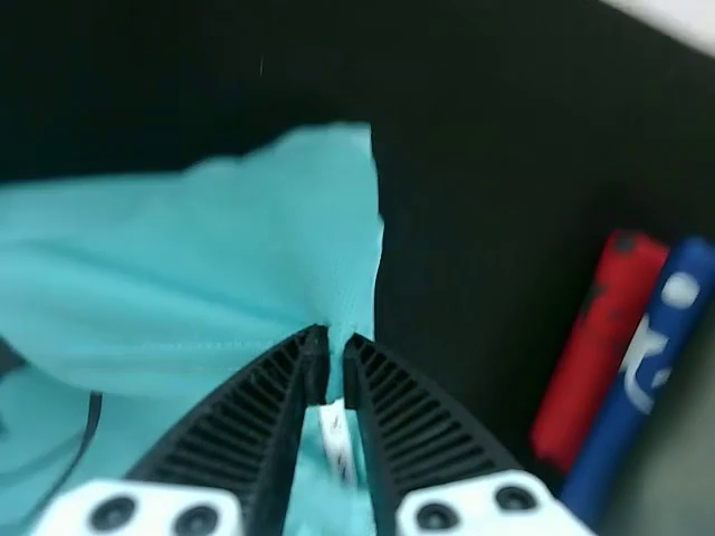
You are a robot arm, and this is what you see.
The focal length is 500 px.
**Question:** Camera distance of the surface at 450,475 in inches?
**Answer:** 3.3 inches

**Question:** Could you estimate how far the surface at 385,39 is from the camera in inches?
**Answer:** 10.1 inches

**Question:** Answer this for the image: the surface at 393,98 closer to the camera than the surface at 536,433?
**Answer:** nope

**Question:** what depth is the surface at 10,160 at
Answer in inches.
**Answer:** 8.9 inches

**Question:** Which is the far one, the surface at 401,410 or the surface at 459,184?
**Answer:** the surface at 459,184

